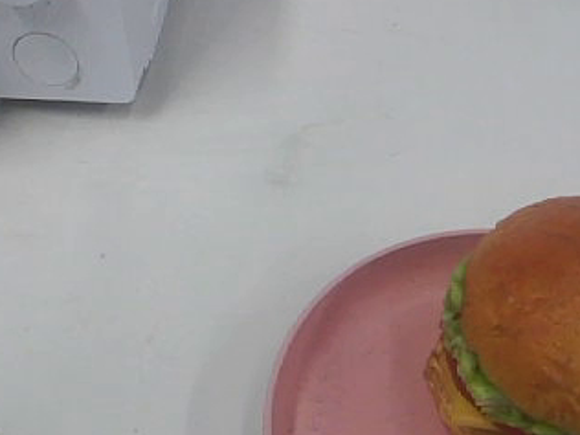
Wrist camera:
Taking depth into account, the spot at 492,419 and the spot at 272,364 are 117 mm apart.
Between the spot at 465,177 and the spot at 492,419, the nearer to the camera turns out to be the spot at 492,419.
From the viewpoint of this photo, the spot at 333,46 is 594 mm away.
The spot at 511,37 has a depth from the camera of 600 mm.
